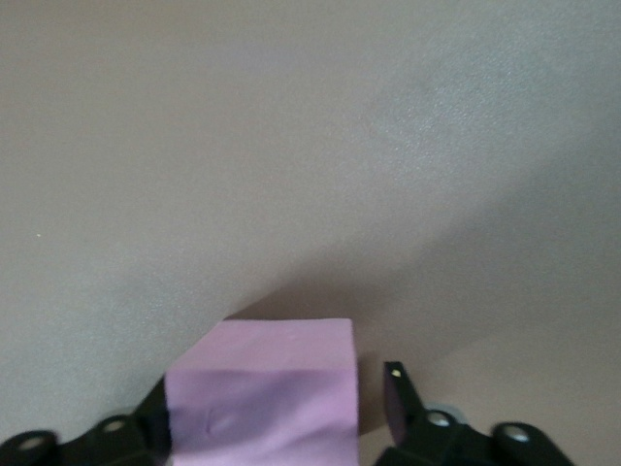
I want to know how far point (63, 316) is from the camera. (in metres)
approximately 0.186 meters
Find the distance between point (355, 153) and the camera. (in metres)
approximately 0.173 meters
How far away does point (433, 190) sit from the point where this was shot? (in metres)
approximately 0.172 meters
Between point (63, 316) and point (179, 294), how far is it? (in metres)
approximately 0.062 meters
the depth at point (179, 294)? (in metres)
approximately 0.182 meters
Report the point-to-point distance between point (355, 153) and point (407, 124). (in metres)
approximately 0.027 meters
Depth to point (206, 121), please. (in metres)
approximately 0.177 meters
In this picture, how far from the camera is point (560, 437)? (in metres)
approximately 0.173 meters
